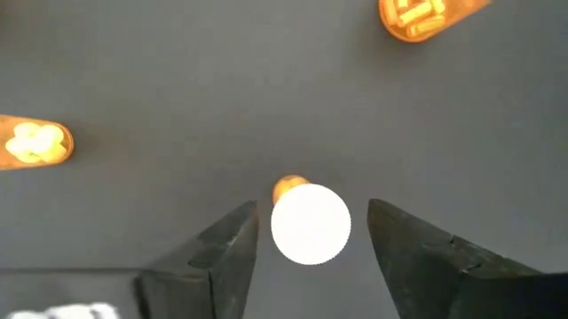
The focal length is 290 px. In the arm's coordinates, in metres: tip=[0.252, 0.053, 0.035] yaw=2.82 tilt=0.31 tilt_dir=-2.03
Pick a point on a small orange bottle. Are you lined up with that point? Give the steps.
Small orange bottle: at (311, 233)
Spot straight below the gripper: (313, 209)
Error right in the image ≈ -0.003 m
Error up in the image ≈ -0.003 m
Image right, in the arm's axes = (cos(yaw), sin(yaw)) = (cos(2.82), sin(2.82)) = (-0.949, 0.316)
Image up, in the arm's axes = (-sin(yaw), cos(yaw)) = (-0.316, -0.949)
Move = error right * image right + error up * image up = -0.003 * (-0.949, 0.316) + (-0.003) * (-0.316, -0.949) = (0.004, 0.002) m
New position = tip + move = (0.252, 0.053) + (0.004, 0.002) = (0.256, 0.055) m
Distance to move = sqrt(0.004^2 + 0.002^2) = 0.004 m
Lined up (within 0.02 m)? 0.004 < 0.02, so yes
